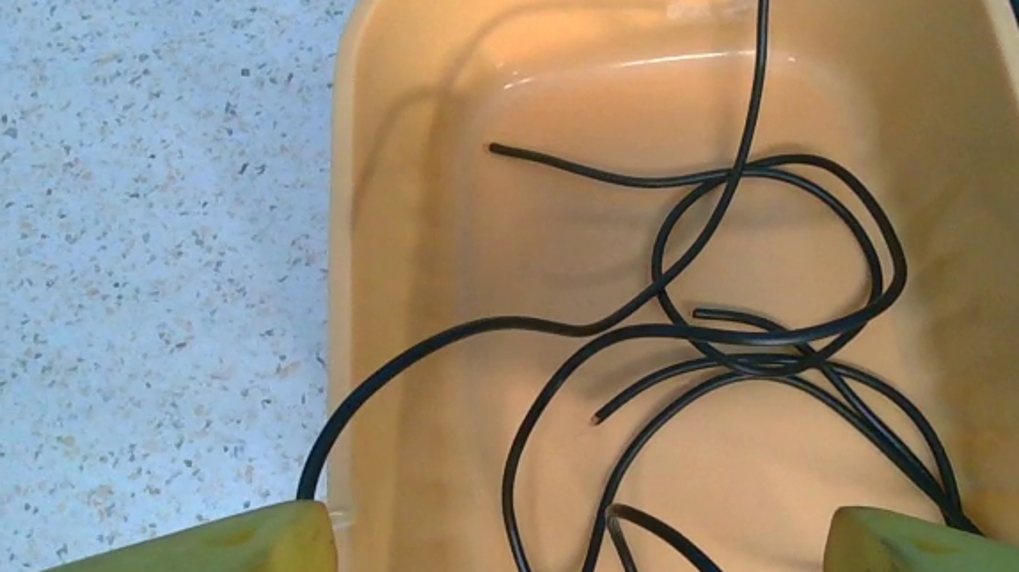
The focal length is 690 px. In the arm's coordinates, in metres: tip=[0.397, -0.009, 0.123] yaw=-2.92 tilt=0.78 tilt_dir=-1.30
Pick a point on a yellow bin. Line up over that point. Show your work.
Yellow bin: pixel (577, 23)
Spot straight below the gripper: (597, 525)
Offset right in the image: about -0.004 m
Offset up in the image: about 0.149 m
Image right, in the arm's axes = (cos(yaw), sin(yaw)) = (cos(-2.92), sin(-2.92)) = (-0.976, -0.220)
Image up, in the arm's axes = (-sin(yaw), cos(yaw)) = (0.220, -0.976)
Move = offset right * image right + offset up * image up = -0.004 * (-0.976, -0.220) + 0.149 * (0.220, -0.976) = (0.037, -0.145) m
Target = tip + move = (0.397, -0.009) + (0.037, -0.145) = (0.434, -0.154) m
Length of the move = sqrt(0.037^2 + (-0.145)^2) = 0.150 m
Lined up before moving (within 0.02 m)? 0.150 >= 0.02, so no
